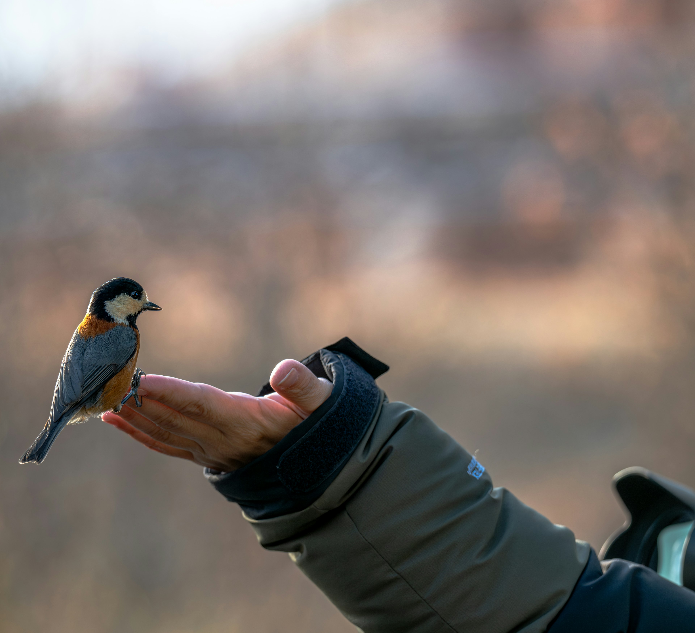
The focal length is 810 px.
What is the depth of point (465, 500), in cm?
45.5
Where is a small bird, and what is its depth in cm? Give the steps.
Position in the image: (97, 362)
Endpoints: (39, 463), (138, 284)
Size in pixels = √((138 − 39)² + (463 − 284)²) = 205 px
Physical size ≈ 12.7 cm
Depth = focal length × physical size ÷ size in pixels = 810 × 12.7 ÷ 205 = 50.2 cm
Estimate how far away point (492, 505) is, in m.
0.455
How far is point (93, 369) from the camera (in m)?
0.494
